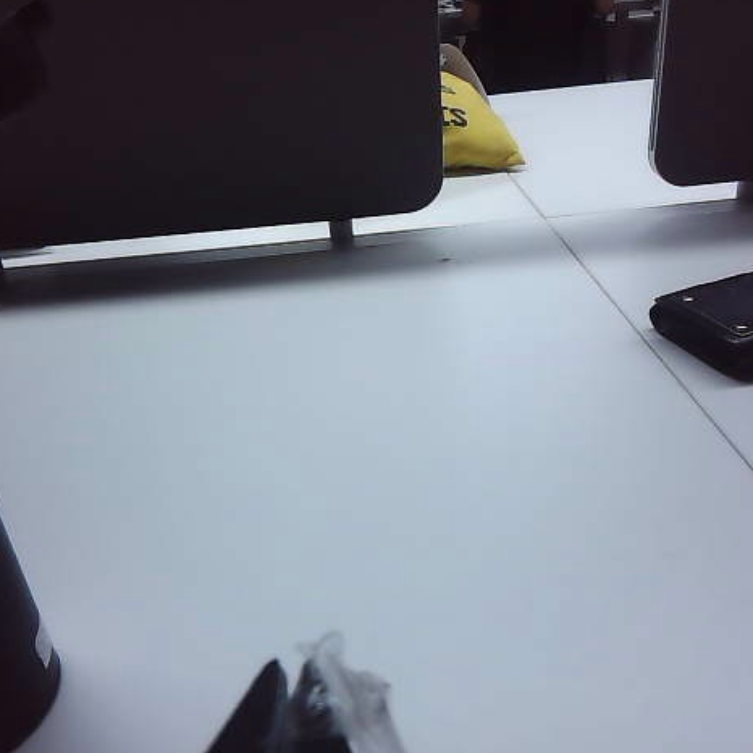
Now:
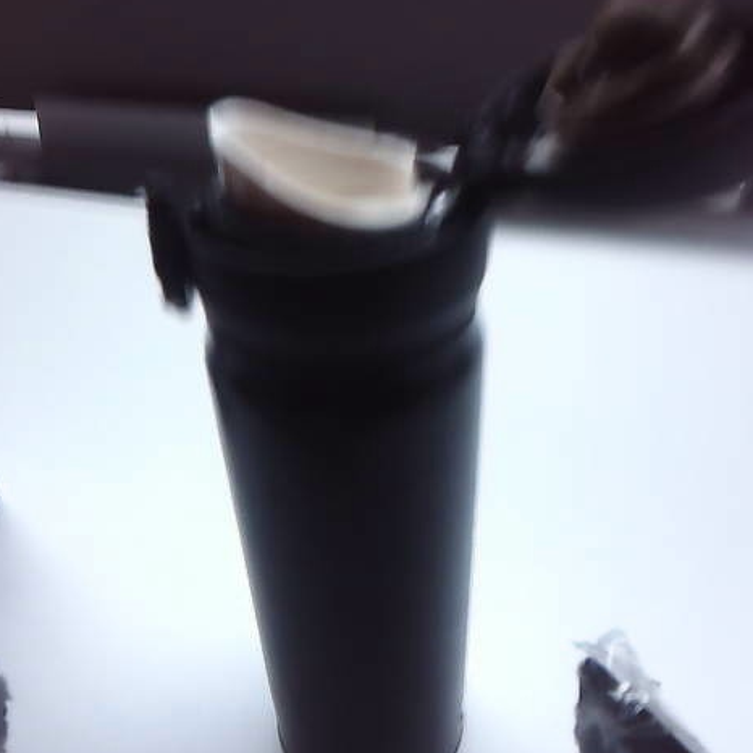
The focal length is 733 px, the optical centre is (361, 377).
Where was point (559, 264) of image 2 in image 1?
[180, 316]
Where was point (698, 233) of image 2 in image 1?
[295, 273]
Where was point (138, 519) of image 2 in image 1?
out of view
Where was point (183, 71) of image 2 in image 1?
out of view
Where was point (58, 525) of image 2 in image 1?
out of view
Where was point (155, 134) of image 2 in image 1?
out of view
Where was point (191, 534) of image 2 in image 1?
out of view
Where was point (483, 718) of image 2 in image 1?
[82, 664]
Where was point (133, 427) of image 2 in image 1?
out of view
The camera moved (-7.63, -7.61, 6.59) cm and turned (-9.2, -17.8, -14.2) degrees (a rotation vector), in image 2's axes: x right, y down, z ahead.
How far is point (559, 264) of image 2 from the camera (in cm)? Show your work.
In image 1: (180, 316)
Lens distortion: small
Without the rotation = (180, 316) rotated by (9.2, 17.8, 14.2) degrees = (443, 183)
Disparity in x = 443 − 559 = -116 px
Pixels from centre = 443 − 361 = 82 px
Depth = (focal length × move right − pixels from centre × move ahead) ÷ disparity = (733 × (-7.63) − 82 × 6.59) ÷ (-116) = (-5592.79 − 540.38) ÷ (-116) = -6133.17 ÷ (-116) = 52.9 cm
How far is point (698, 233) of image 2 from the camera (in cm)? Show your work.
In image 1: (295, 273)
Lens distortion: small
Without the rotation = (295, 273) rotated by (9.2, 17.8, 14.2) degrees = (571, 160)
Disparity in x = 571 − 698 = -127 px
Pixels from centre = 571 − 361 = 210 px
Depth = (focal length × move right − pixels from centre × move ahead) ÷ disparity = (733 × (-7.63) − 210 × 6.59) ÷ (-127) = (-5592.79 − 1383.9) ÷ (-127) = -6976.69 ÷ (-127) = 54.9 cm
